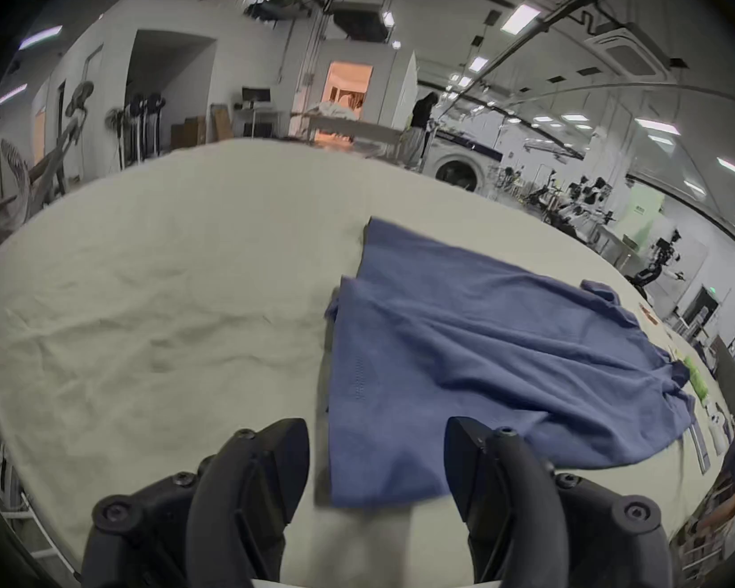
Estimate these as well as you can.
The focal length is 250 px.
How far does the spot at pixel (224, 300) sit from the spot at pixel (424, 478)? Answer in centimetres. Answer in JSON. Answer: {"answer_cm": 19.2}
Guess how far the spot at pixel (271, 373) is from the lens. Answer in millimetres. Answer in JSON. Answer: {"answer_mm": 149}
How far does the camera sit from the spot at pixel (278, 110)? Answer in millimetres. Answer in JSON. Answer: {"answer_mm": 4848}
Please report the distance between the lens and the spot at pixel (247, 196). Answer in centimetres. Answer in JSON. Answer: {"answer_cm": 36.8}
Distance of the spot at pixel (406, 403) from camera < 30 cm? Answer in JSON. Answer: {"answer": true}
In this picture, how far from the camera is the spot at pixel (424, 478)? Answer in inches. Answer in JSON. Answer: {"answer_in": 4.5}
